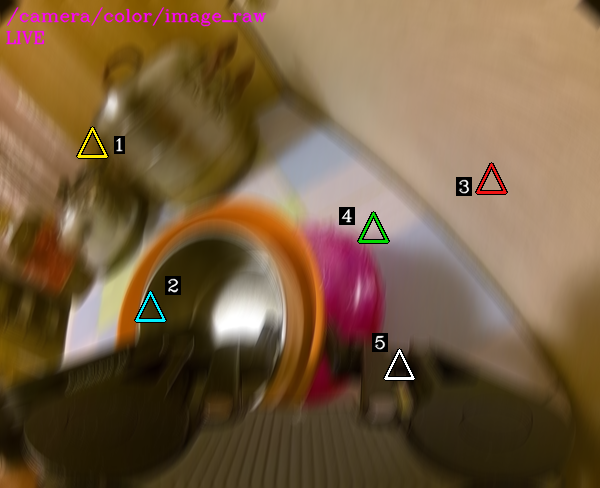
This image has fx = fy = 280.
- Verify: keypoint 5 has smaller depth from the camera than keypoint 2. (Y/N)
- Y
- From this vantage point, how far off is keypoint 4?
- 0.316 meters
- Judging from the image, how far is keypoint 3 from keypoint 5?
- 0.149 meters
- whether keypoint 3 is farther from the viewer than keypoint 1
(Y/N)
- N
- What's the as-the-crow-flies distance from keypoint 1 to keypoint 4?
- 0.689 meters
